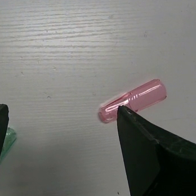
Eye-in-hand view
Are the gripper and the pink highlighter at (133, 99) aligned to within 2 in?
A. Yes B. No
B
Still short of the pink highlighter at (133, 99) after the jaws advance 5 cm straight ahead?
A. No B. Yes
B
